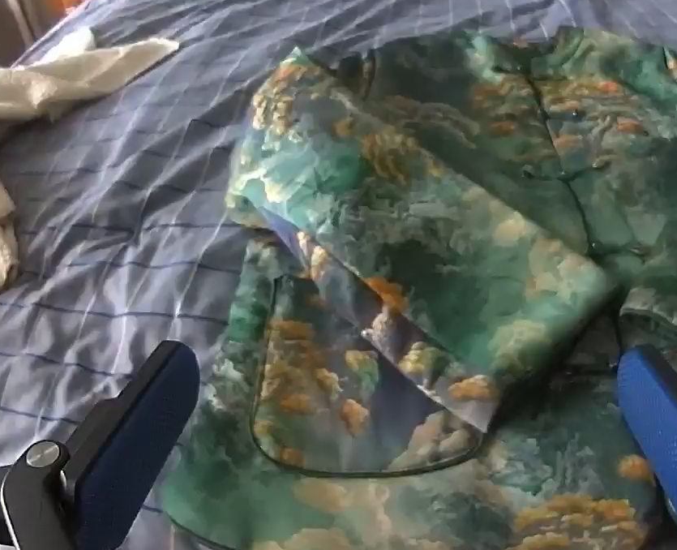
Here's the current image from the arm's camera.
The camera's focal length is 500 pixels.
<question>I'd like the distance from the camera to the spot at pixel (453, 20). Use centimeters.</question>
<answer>66.6 centimeters</answer>
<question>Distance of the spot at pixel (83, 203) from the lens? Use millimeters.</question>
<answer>482 millimeters</answer>
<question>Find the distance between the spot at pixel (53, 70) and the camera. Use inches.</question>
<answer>24.0 inches</answer>
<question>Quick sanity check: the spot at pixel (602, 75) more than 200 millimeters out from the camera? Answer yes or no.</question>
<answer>yes</answer>
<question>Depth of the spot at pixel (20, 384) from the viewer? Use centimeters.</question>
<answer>35.3 centimeters</answer>
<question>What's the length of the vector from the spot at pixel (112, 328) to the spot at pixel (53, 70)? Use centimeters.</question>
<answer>46.6 centimeters</answer>
